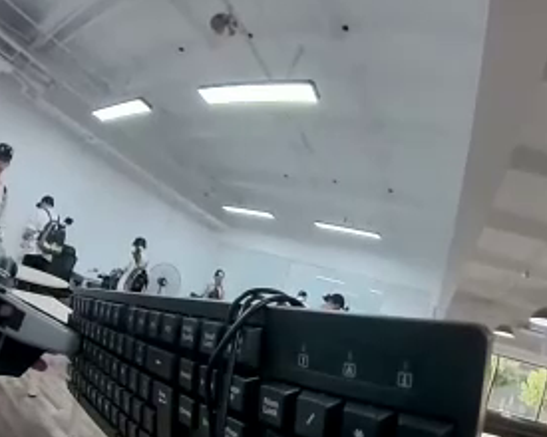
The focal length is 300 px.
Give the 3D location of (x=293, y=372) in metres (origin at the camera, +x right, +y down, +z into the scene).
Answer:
(0.005, 0.059, 0.108)

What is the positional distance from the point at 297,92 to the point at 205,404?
2.578m

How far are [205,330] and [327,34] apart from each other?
323.2cm

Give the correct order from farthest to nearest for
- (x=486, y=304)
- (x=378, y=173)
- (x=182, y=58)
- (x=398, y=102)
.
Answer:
(x=486, y=304), (x=378, y=173), (x=182, y=58), (x=398, y=102)

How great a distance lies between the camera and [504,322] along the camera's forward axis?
16.481ft

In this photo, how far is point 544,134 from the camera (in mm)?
2302

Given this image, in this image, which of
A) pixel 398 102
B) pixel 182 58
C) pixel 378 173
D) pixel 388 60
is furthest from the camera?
pixel 378 173

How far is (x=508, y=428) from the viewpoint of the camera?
65.6cm

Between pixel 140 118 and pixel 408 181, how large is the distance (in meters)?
4.694

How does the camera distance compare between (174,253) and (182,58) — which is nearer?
(182,58)

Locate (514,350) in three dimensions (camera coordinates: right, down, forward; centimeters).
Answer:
(547.2, 286.1, 492.0)

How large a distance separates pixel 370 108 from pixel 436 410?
376.1cm

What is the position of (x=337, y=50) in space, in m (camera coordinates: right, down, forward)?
(0.516, -1.671, 2.917)

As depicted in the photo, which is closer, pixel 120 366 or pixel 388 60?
pixel 120 366

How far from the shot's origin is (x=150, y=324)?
7.06 inches

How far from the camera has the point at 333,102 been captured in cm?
362.2

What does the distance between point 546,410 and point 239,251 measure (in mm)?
8195

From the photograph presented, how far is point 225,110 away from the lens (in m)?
4.672

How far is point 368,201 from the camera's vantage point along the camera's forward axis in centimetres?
539.8

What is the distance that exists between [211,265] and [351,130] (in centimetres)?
480.7

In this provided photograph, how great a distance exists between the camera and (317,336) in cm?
10.7

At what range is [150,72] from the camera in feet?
14.321

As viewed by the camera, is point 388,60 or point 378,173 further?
point 378,173
